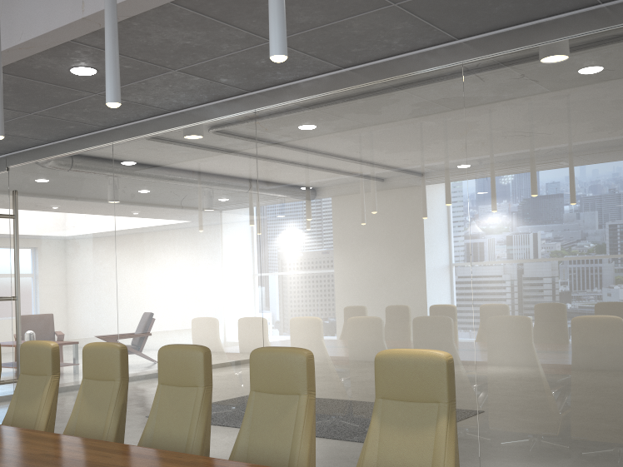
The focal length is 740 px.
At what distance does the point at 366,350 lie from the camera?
19.3 feet

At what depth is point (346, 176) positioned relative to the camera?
6.07 meters

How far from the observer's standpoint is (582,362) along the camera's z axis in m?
4.90

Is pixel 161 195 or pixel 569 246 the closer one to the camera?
pixel 569 246

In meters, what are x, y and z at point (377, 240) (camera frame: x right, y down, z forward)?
(0.52, 0.05, 5.87)

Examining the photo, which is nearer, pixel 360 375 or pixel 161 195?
pixel 360 375

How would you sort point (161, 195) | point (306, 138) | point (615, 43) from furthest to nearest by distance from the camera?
point (161, 195) → point (306, 138) → point (615, 43)

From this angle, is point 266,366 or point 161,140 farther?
point 161,140

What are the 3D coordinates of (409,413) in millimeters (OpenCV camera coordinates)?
(494, 909, 3710)

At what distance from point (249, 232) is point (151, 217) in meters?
1.33

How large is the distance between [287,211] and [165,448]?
8.31ft

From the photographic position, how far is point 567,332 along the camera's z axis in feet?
16.3

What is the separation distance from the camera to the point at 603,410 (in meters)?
4.81

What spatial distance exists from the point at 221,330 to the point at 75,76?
2.57 meters

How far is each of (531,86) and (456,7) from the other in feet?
2.64

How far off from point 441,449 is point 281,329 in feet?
9.88

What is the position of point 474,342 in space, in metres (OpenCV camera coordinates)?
(1.18, 0.79, 5.35)

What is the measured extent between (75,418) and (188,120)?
3172mm

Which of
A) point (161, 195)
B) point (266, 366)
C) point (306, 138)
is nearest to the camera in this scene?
point (266, 366)

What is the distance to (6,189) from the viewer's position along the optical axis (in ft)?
29.7

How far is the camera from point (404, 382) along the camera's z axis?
374 centimetres

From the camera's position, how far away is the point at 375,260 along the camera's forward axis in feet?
19.3

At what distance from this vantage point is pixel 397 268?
575cm
